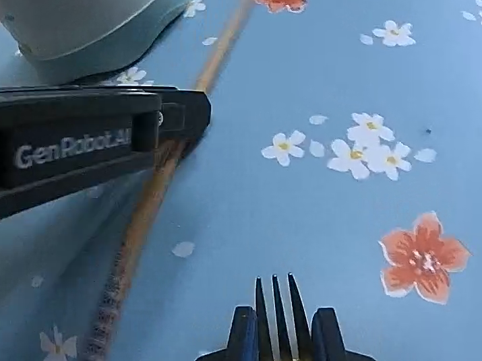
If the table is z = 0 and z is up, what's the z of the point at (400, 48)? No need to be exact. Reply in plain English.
Its height is 0 centimeters.

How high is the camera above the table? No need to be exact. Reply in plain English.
It's 13 centimeters up.

